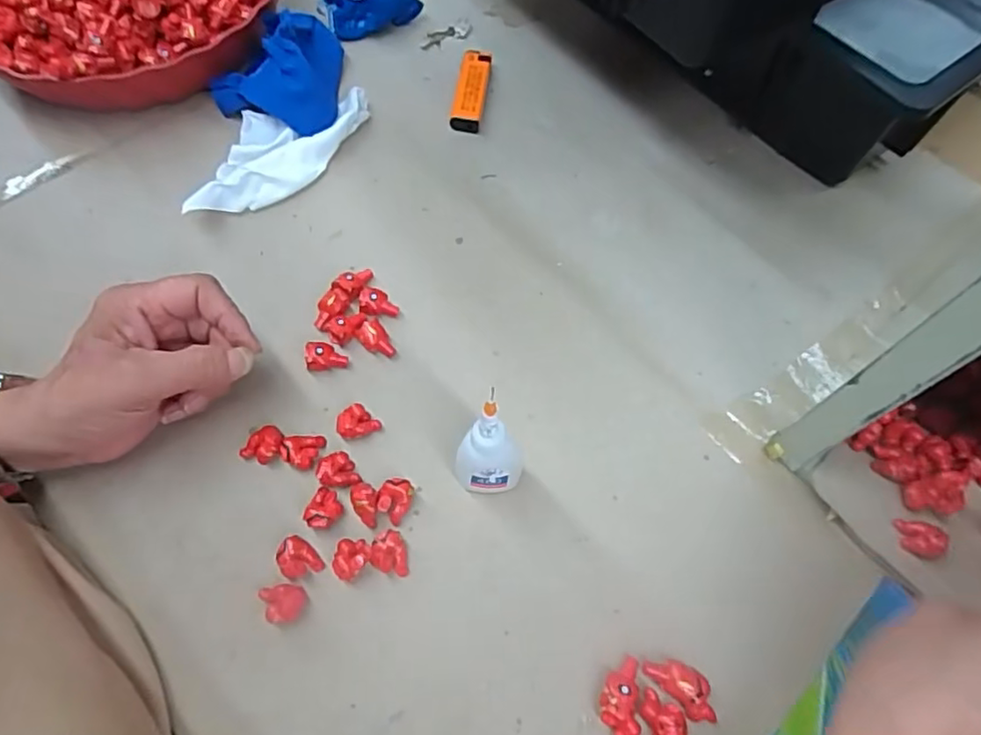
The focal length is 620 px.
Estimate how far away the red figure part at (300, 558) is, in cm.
32.2
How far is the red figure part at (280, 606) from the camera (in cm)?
31.3
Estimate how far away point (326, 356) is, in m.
0.367
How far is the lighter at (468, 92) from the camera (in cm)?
48.7
